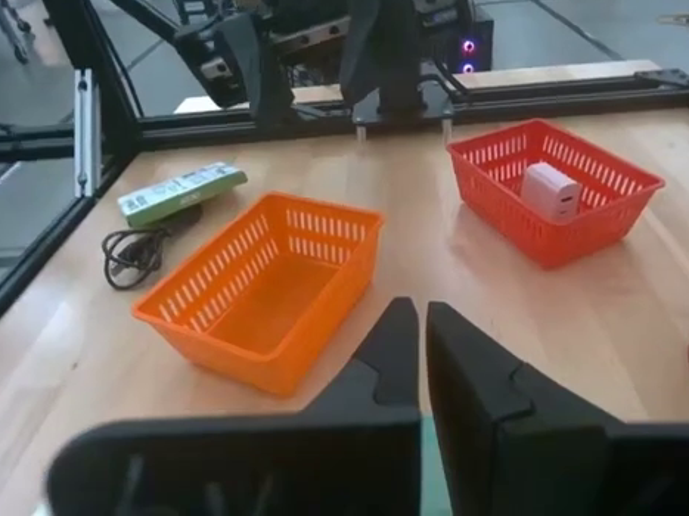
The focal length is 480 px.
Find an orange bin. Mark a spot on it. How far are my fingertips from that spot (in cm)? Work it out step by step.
Where the fingertips would meet: at (436, 330), depth ≈ 10.9 cm
Orange bin: at (248, 308), depth ≈ 37.3 cm
Ahead = object depth - fingertip depth = 37.3 - 10.9 = 26.4 cm
Right of the fingertips ≈ -12.0 cm
Down from the fingertips ≈ 2.8 cm
Total distance = √(ahead² + right² + down²) = √(26.4² + (-12.0)² + 2.8²) = 29.1 cm
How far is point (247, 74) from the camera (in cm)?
29.0
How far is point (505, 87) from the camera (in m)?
0.659
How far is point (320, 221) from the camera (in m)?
0.389
